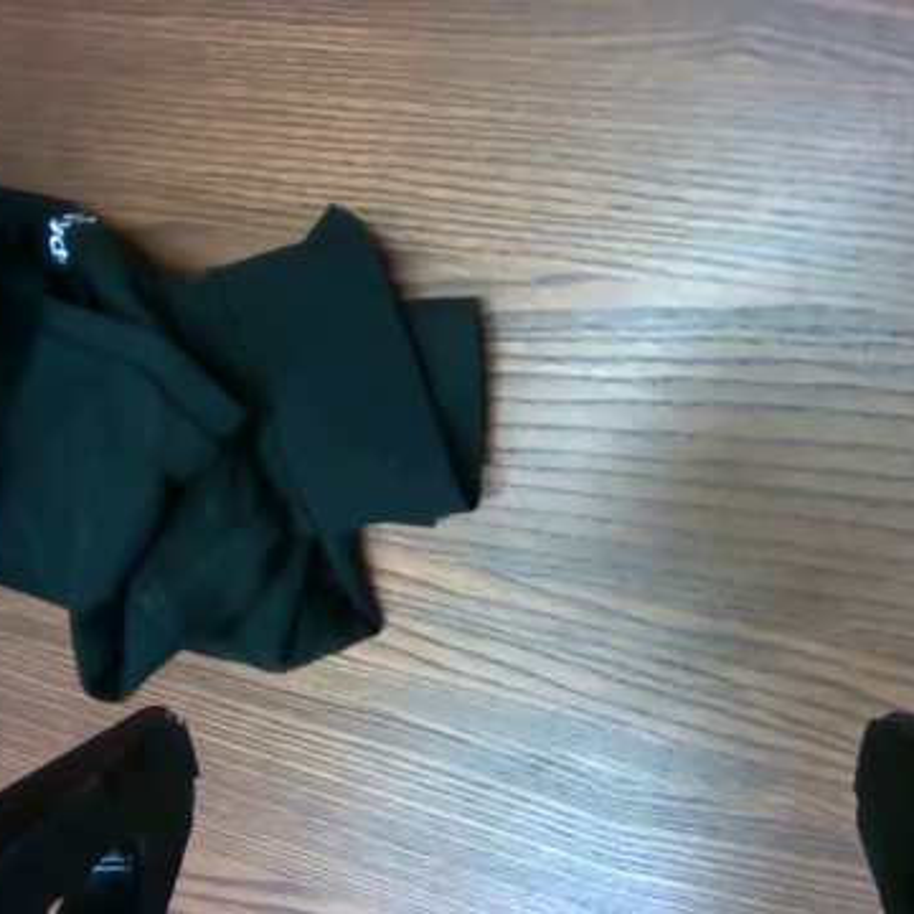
Operator: Tell me the gap between the fingertips and the black cloth at pixel [156, 427].
Robot: 285 mm
